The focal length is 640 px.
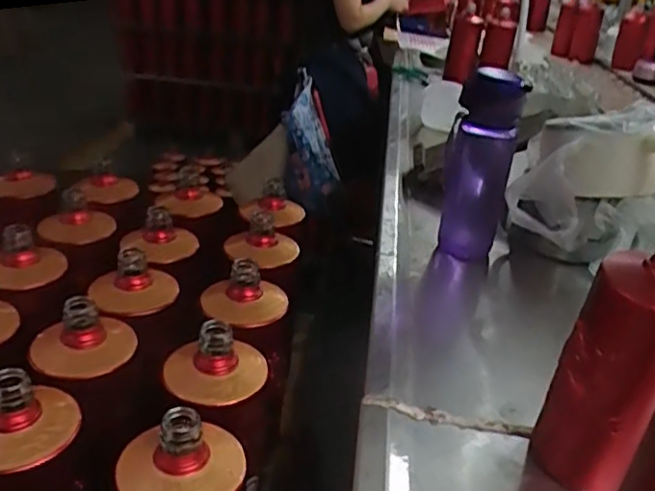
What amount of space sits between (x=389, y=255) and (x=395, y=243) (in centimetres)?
4.6

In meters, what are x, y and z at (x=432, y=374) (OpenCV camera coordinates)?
(0.102, 0.124, 0.619)

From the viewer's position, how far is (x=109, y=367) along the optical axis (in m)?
0.488

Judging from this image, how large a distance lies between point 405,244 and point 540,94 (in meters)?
0.788

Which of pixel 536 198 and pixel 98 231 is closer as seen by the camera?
pixel 98 231

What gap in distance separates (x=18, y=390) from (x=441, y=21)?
2660 mm

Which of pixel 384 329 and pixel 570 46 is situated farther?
pixel 570 46

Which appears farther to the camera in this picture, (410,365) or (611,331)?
(410,365)

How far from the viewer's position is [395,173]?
1.050 metres

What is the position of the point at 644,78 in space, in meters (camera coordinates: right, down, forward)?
(0.964, -0.507, 1.946)

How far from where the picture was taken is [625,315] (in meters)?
0.438

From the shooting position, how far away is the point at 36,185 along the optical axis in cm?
77.9

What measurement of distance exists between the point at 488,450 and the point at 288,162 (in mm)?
1020

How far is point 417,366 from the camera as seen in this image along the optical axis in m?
0.624

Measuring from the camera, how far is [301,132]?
1384 mm

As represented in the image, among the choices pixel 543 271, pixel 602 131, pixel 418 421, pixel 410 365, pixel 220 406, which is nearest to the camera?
pixel 220 406

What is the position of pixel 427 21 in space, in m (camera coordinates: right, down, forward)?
(0.419, -0.940, 2.691)

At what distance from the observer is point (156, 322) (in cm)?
56.5

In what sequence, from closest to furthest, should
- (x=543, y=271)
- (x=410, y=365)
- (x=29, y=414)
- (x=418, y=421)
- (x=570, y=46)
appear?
1. (x=29, y=414)
2. (x=418, y=421)
3. (x=410, y=365)
4. (x=543, y=271)
5. (x=570, y=46)

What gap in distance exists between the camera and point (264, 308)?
57.6 centimetres

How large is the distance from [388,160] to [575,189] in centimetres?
37.2

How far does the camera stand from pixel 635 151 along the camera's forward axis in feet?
2.492
